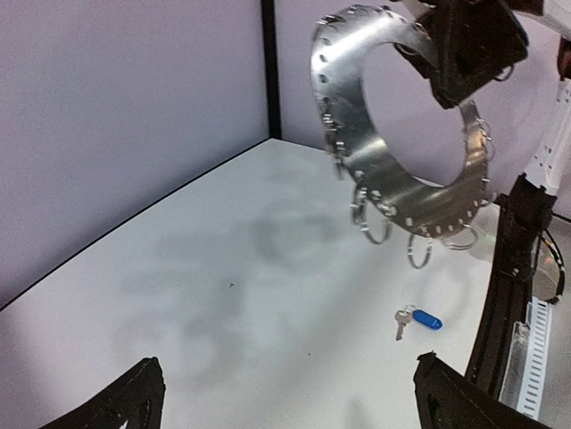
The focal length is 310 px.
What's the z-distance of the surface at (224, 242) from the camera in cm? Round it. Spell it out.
fifty-six centimetres

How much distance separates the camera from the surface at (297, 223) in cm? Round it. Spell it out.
fifty-nine centimetres

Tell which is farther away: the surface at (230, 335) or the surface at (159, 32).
the surface at (159, 32)

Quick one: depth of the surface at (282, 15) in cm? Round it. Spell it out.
seventy-six centimetres

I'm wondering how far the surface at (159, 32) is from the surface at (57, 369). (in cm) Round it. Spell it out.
sixty-eight centimetres

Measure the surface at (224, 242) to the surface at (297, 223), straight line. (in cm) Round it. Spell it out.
fifteen centimetres

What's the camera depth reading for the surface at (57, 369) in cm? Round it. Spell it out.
thirty-four centimetres

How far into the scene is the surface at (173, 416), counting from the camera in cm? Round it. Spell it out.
thirty centimetres

